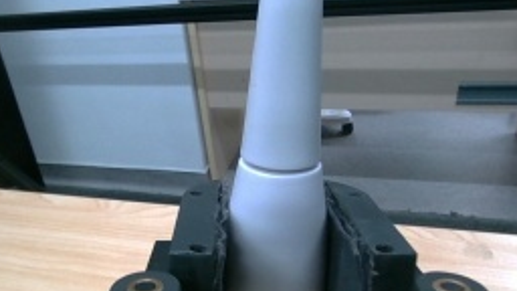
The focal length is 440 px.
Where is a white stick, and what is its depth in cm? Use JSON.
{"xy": [273, 285], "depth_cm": 9.0}
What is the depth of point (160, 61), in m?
1.384
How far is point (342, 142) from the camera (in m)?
1.770
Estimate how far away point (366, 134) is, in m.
1.813
